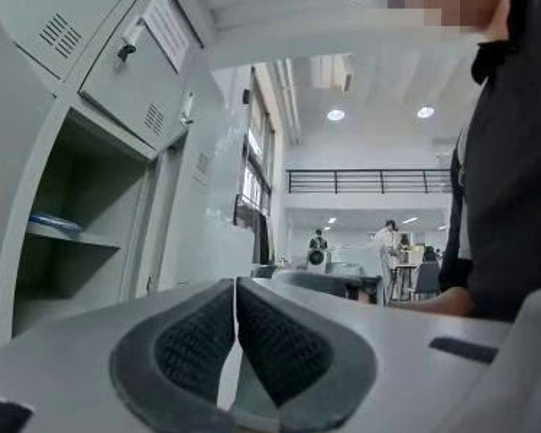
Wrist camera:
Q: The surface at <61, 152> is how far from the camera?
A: 486 millimeters
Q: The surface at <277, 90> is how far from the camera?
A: 4833 millimeters
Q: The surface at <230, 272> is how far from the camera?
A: 1022 millimeters
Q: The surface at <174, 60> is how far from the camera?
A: 502 millimeters
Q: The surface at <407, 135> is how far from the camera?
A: 5652 millimeters
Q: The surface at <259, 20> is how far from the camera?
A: 1392 millimeters
